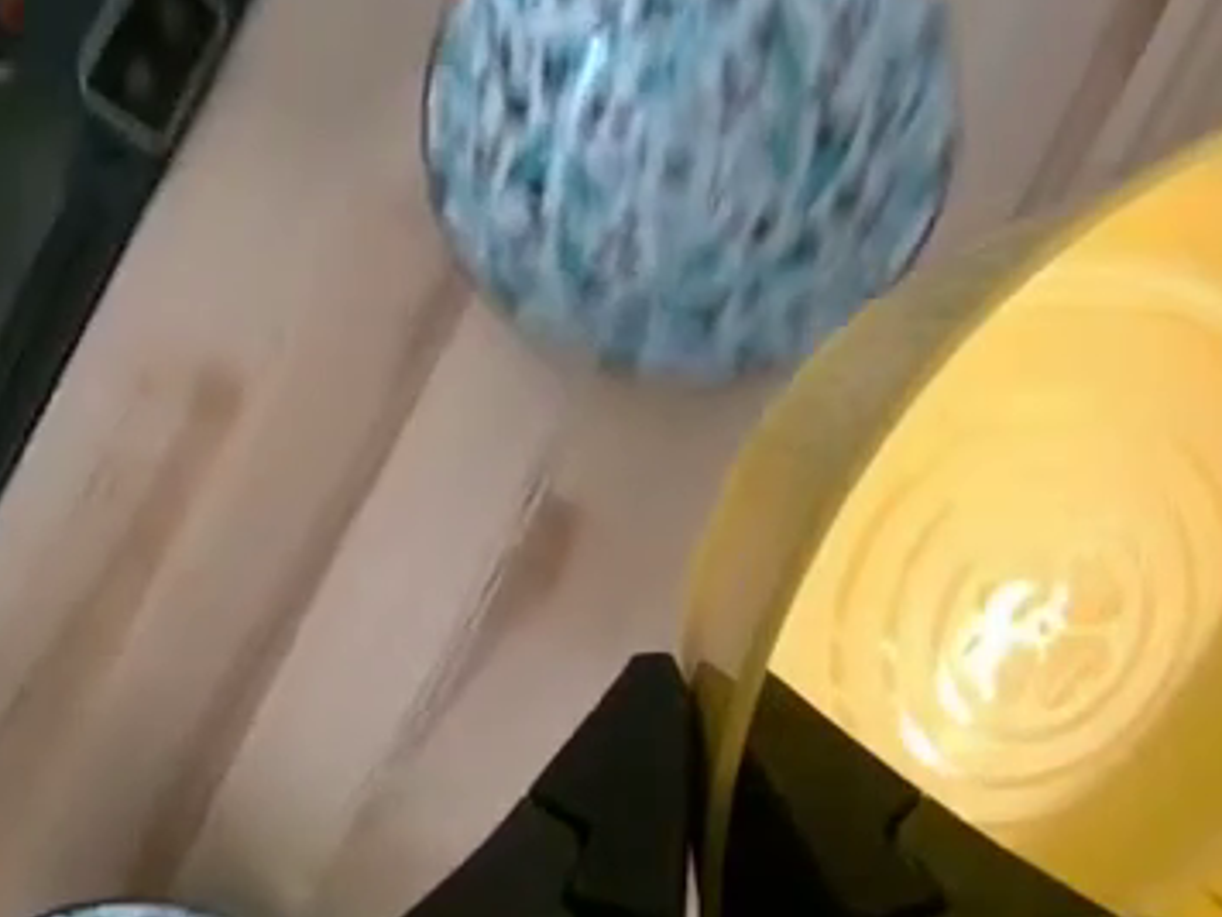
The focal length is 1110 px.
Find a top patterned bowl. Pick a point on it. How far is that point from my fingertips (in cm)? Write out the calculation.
Where the fingertips would meet: pixel (699, 696), depth ≈ 10.9 cm
Top patterned bowl: pixel (691, 97), depth ≈ 30.4 cm
Ahead = object depth - fingertip depth = 30.4 - 10.9 = 19.5 cm
Right of the fingertips ≈ 1.7 cm
Down from the fingertips ≈ -13.1 cm
Total distance = sqrt(ahead^2 + right^2 + down^2) = sqrt(19.5^2 + 1.7^2 + (-13.1)^2) = 23.6 cm
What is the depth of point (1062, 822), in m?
0.15
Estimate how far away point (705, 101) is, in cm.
30.4
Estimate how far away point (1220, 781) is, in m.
0.15
